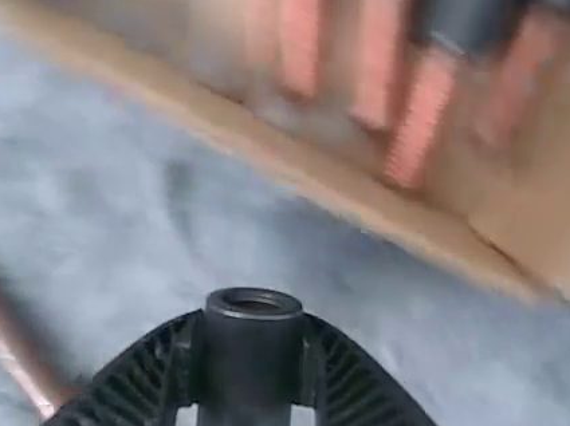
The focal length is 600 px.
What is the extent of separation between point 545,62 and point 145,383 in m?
0.107

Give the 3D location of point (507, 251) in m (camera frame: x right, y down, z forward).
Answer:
(0.049, 0.008, 0.133)

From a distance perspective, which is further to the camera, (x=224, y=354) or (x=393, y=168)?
(x=393, y=168)

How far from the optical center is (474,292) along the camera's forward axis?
15.0cm

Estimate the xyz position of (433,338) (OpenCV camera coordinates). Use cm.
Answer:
(3.8, 3.2, 15.2)

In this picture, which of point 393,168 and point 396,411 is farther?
point 393,168

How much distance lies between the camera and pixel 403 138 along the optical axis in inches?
5.60

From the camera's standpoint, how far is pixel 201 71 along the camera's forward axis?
5.67 inches

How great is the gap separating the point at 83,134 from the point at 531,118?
10.6cm

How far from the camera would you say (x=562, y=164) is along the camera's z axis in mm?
132

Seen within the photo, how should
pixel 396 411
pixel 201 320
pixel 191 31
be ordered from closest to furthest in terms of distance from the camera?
pixel 396 411 → pixel 201 320 → pixel 191 31

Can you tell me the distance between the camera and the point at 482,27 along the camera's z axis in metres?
0.125

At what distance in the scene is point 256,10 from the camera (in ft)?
0.467

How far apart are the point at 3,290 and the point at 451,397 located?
0.383ft

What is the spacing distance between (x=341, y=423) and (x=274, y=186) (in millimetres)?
66

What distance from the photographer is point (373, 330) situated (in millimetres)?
151

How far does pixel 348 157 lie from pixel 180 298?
55mm

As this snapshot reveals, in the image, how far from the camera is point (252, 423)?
4.50 inches

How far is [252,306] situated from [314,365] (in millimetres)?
17

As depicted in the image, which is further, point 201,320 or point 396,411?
point 201,320

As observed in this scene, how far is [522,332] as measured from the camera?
152 millimetres

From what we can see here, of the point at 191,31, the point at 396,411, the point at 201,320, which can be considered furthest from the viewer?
the point at 191,31

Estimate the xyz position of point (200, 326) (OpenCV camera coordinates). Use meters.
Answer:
(-0.017, 0.022, 0.119)
